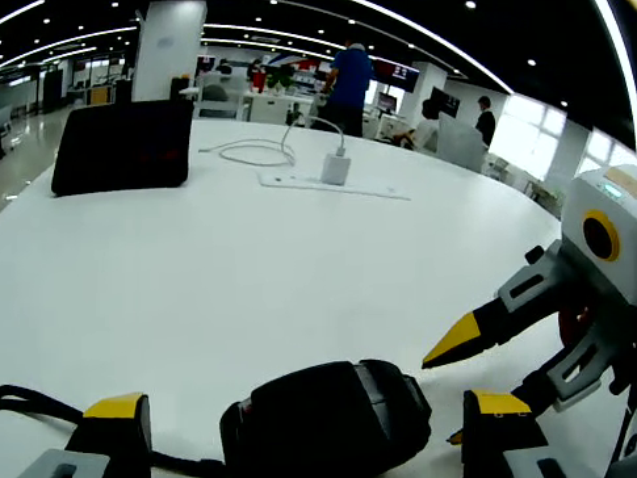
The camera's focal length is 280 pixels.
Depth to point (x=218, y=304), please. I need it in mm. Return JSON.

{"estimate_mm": 206}

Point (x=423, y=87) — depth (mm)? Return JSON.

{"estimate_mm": 5183}

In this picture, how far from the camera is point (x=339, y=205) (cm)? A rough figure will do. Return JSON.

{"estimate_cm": 42}

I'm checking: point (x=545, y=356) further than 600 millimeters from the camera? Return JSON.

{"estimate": false}

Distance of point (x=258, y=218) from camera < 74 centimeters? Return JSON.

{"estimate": true}

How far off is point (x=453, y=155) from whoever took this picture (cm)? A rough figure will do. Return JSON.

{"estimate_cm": 150}

